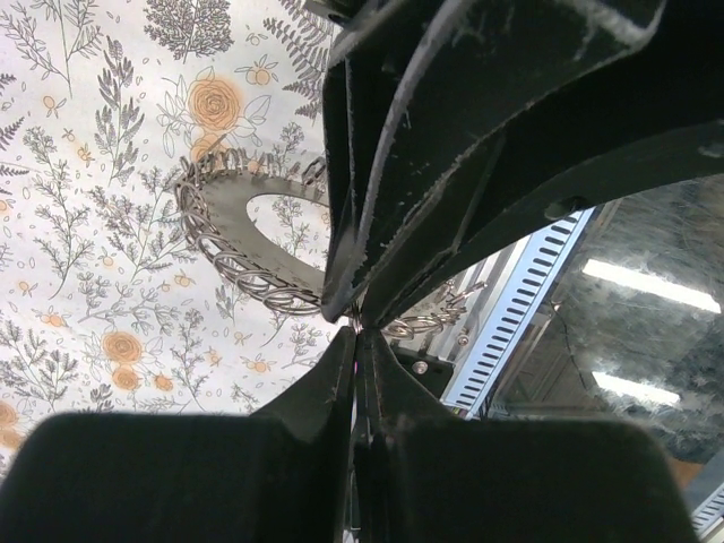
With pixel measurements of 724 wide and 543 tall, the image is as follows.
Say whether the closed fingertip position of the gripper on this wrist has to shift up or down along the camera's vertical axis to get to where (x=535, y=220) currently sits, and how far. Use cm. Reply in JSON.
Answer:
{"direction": "up", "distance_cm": 3.2}

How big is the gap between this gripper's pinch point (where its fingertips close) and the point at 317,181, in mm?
236

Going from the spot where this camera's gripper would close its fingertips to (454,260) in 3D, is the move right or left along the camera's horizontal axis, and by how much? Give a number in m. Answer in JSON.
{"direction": "right", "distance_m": 0.028}

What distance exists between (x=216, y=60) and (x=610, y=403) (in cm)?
49.9

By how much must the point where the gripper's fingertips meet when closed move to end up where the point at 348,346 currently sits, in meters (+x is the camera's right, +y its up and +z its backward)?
(0.000, 0.000, 0.032)

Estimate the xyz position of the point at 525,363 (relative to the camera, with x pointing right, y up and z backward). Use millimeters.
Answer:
(163, -87, -446)

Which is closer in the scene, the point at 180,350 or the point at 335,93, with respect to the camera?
the point at 335,93

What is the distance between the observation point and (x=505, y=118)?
0.237 ft

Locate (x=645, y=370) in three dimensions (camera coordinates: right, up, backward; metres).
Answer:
(0.290, -0.096, -0.449)

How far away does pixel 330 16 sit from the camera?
0.121 meters

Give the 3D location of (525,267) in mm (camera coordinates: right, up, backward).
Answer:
(145, 9, -397)

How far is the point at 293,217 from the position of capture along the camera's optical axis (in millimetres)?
376

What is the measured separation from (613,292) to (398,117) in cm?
40.1

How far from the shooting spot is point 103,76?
325 millimetres

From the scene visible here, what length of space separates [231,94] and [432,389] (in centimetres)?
32.8

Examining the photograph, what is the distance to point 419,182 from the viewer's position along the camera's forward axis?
0.307ft

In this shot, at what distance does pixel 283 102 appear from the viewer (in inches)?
13.17

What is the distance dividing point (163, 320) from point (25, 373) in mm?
172

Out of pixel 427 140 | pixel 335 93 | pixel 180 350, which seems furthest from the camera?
pixel 180 350

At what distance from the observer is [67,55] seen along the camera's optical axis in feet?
1.047

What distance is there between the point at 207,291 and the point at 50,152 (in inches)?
6.57

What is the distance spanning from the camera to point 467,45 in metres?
0.061

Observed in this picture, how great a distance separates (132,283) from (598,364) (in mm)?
464

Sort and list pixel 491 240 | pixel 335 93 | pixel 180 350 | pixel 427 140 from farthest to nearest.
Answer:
pixel 180 350, pixel 335 93, pixel 491 240, pixel 427 140

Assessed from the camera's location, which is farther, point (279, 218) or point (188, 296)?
point (188, 296)

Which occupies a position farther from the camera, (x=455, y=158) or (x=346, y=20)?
(x=346, y=20)

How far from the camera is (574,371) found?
451 millimetres
